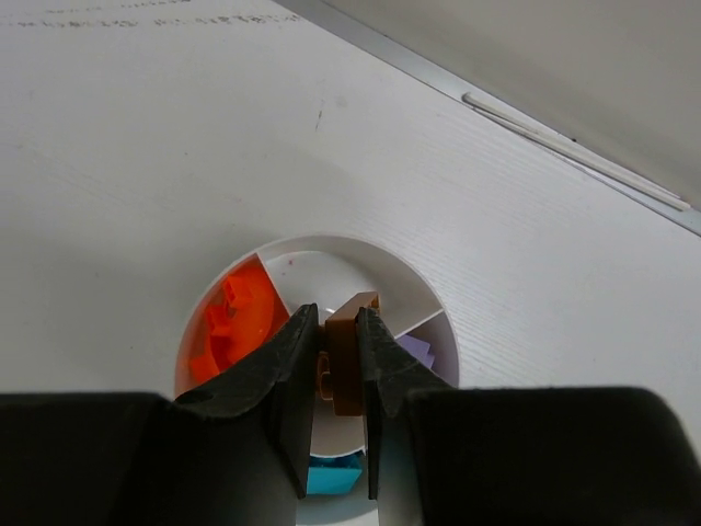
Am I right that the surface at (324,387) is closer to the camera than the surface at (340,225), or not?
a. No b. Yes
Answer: b
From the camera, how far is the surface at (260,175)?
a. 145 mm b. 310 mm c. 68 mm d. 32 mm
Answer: b
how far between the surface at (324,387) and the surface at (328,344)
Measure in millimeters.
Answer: 14 mm
